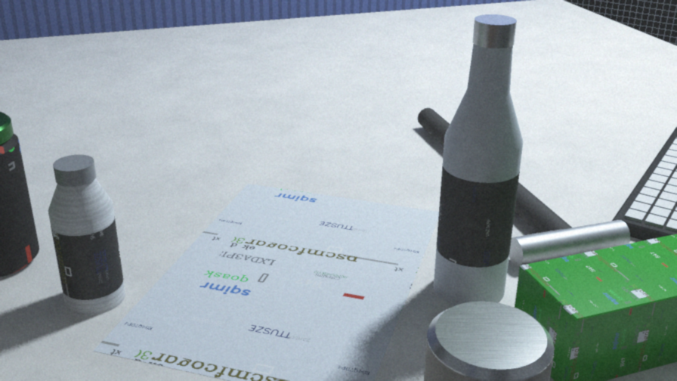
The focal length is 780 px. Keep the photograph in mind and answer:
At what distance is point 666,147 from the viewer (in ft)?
2.951

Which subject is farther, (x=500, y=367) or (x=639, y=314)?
(x=639, y=314)

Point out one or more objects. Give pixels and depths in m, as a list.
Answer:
- bottle (85, 238): 0.594 m
- hammer (542, 219): 0.728 m

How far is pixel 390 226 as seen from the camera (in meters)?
0.758

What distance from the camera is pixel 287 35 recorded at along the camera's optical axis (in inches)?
53.57

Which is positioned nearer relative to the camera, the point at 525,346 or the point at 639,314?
the point at 525,346

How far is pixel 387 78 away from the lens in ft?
3.796

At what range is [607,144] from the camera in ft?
3.095

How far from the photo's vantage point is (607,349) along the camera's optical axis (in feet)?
1.786

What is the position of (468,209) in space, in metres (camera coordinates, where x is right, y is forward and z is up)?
(0.100, 0.598, -0.015)

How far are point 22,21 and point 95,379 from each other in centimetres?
93.9

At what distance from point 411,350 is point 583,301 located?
0.435 ft

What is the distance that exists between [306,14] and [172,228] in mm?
811

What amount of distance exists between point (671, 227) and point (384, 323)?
0.303m

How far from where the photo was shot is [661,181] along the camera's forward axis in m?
0.813

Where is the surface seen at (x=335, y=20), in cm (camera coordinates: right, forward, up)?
(-0.5, 145.5, 31.8)

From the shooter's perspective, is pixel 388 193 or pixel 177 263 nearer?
pixel 177 263

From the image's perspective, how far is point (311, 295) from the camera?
2.138ft
